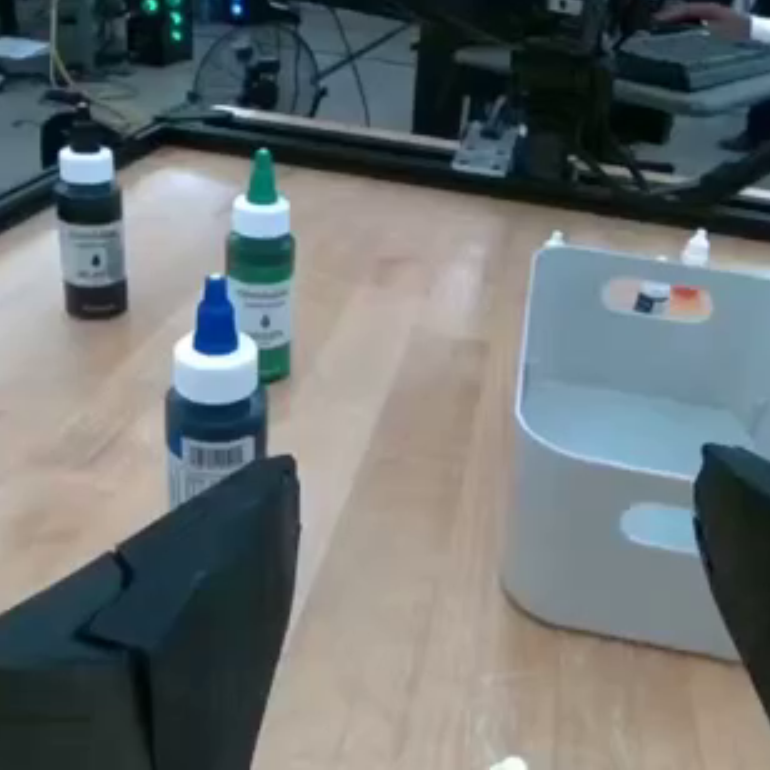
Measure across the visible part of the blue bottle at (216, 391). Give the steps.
Actual span ~ 2.9 cm
Edges: (171, 391), (261, 391)
Span in pixels = 261 - 171 = 90 px
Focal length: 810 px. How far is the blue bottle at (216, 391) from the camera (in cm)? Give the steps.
Depth = focal length * actual span / span in pixels = 810 * 2.9 / 90 = 26.1 cm
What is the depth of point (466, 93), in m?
1.09
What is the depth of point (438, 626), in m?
0.30
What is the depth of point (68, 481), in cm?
34.5
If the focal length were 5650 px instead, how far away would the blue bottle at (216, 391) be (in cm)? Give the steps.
Depth = focal length * actual span / span in pixels = 5650 * 2.9 / 90 = 182.1 cm
